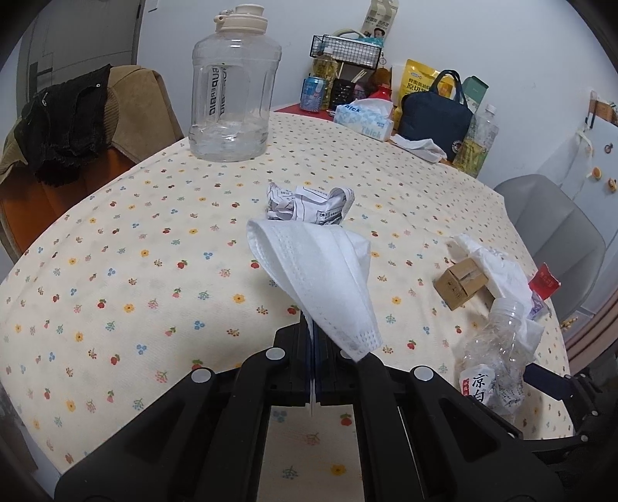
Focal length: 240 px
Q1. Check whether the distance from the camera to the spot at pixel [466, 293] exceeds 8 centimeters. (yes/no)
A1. yes

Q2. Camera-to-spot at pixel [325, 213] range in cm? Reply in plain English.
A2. Somewhere near 17.1 centimeters.

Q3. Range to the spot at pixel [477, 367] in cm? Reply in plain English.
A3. Depth: 12.5 centimeters.

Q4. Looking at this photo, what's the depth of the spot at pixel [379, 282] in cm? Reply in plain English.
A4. 18.8 centimeters or so.

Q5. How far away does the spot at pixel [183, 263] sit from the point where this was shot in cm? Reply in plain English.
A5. The camera is 16.2 centimeters from the spot at pixel [183, 263].

